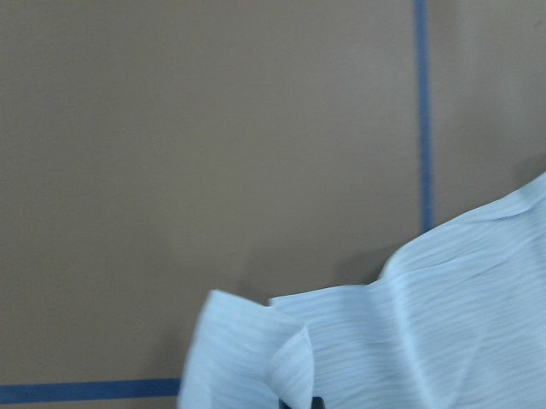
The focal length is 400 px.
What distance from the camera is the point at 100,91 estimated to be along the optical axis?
10.14 inches

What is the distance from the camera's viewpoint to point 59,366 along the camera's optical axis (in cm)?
22.4

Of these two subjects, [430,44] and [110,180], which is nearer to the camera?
[110,180]

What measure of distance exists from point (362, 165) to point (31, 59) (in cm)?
23.1

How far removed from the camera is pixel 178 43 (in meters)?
0.275

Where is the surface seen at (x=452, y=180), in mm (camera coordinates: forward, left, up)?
(303, -138, 20)

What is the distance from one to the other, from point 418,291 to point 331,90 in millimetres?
158

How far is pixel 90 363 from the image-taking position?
0.747 ft

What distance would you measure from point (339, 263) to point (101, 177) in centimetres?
16.5

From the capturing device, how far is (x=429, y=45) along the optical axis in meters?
0.321

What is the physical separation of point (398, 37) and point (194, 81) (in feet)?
0.551

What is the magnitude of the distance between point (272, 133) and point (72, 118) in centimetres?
13.0

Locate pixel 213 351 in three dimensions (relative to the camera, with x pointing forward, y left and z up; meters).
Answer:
(0.215, 0.032, -0.079)

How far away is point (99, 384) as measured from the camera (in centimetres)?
22.7

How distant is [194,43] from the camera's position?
278 mm

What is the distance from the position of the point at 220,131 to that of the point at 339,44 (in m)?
0.118

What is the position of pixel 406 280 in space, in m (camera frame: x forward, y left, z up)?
(0.277, -0.093, -0.052)

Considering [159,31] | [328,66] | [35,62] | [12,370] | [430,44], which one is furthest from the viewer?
[430,44]

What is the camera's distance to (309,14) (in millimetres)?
302

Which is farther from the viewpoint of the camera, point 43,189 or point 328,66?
point 328,66

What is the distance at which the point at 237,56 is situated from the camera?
0.928ft

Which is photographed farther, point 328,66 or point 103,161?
point 328,66

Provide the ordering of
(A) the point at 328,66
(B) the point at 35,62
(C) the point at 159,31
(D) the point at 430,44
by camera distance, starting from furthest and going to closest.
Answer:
(D) the point at 430,44, (A) the point at 328,66, (C) the point at 159,31, (B) the point at 35,62
